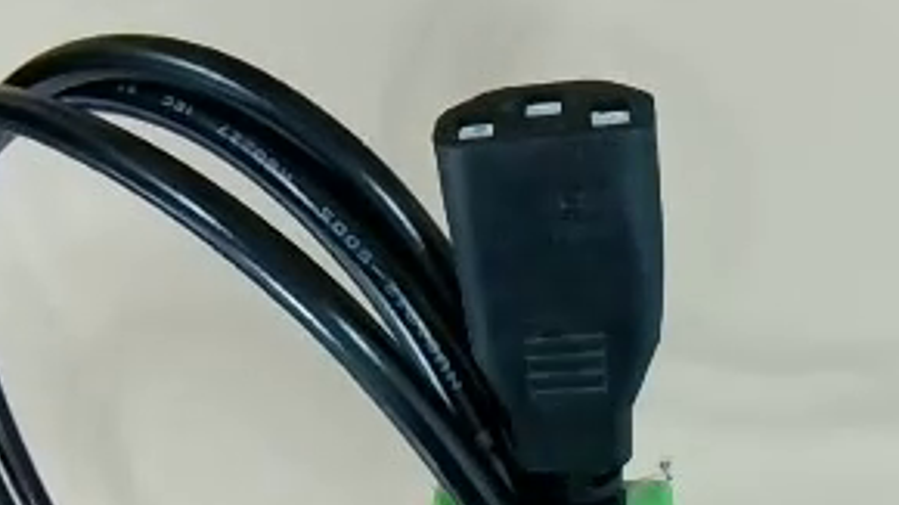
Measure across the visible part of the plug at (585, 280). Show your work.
True size ≈ 2.2 cm
Edges: (461, 289), (662, 275)
Apparent size = sqrt((662 - 461)^2 + (289 - 275)^2) = 201 px
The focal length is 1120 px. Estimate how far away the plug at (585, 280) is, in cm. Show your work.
Depth = focal length * true size / apparent size = 1120 * 2.2 / 201 = 12.3 cm
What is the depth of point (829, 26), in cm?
26.2
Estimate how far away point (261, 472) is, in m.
0.353
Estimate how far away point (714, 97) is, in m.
0.275
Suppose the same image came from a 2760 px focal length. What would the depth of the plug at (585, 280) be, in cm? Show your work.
Depth = focal length * true size / apparent size = 2760 * 2.2 / 201 = 30.2 cm
